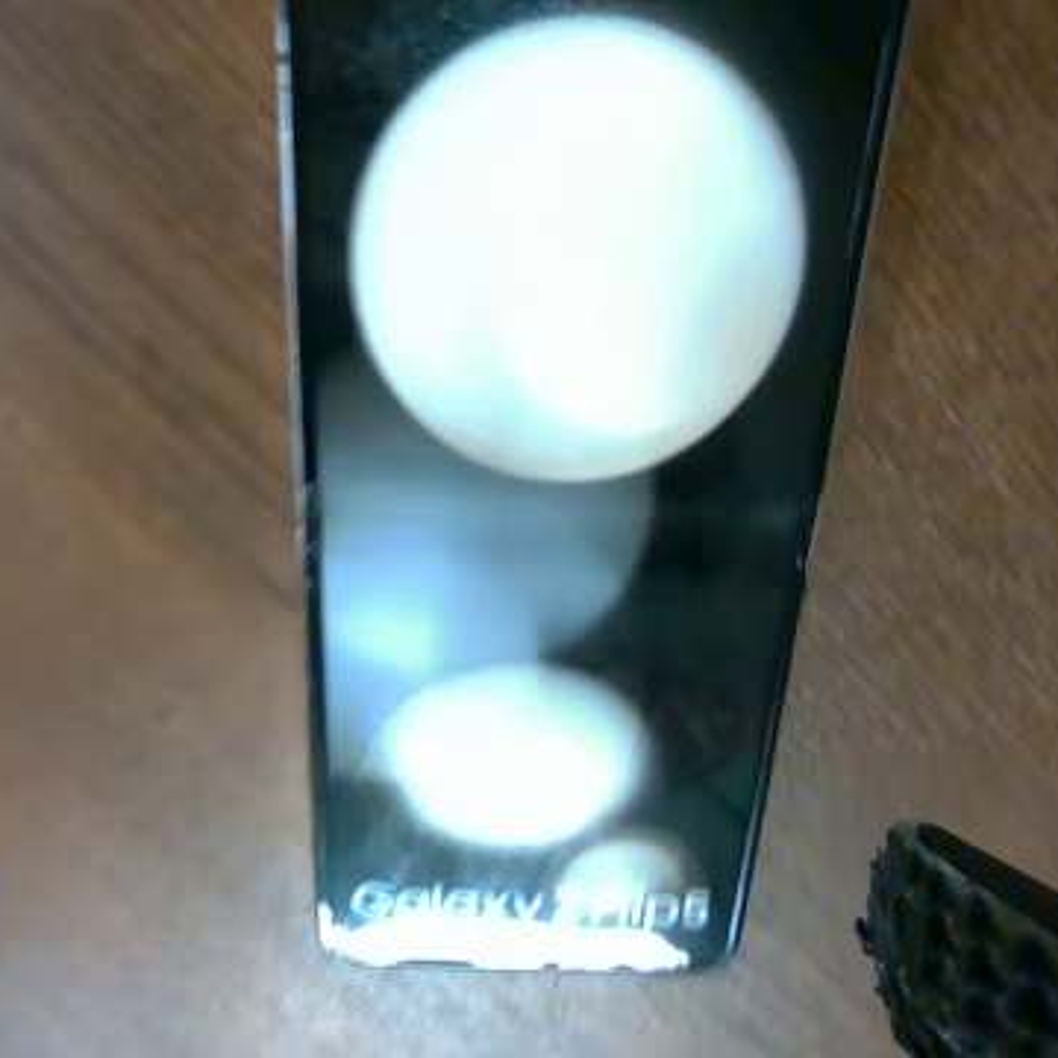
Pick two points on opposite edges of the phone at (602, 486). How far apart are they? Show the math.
Physical span ≈ 7.3 cm
Edge pixels: (301, 486), (821, 486)
Apparent span = 821 - 301 = 520 px
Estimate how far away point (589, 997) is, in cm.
17.6
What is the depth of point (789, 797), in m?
0.159
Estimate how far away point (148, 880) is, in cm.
16.9
